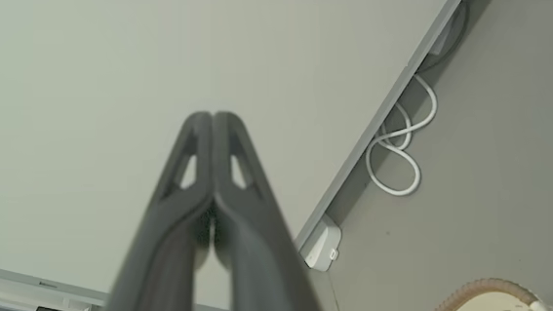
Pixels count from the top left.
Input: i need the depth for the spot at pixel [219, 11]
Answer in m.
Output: 0.666 m
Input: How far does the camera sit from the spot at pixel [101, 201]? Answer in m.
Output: 0.824 m
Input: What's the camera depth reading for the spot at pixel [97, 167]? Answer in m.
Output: 0.780 m
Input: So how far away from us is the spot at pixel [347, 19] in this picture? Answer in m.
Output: 0.710 m
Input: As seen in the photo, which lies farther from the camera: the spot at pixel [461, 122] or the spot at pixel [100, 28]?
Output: The spot at pixel [461, 122]
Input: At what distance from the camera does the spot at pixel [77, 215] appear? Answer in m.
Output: 0.832 m
